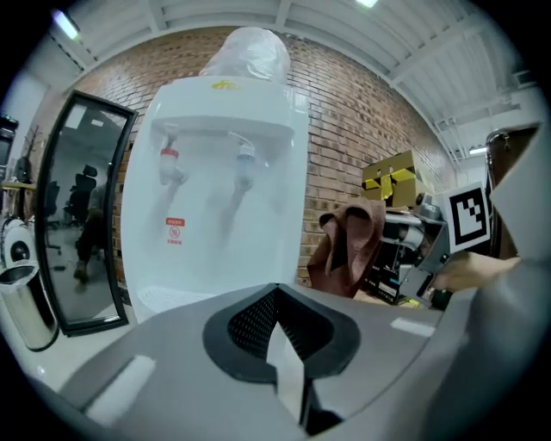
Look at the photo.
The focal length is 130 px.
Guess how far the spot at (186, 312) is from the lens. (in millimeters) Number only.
56
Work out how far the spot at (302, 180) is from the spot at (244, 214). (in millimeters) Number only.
104
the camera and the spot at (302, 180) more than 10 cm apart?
yes
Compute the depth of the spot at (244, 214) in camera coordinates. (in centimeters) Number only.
20.4
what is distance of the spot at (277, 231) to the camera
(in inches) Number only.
8.3
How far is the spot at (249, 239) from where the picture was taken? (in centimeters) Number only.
20.5
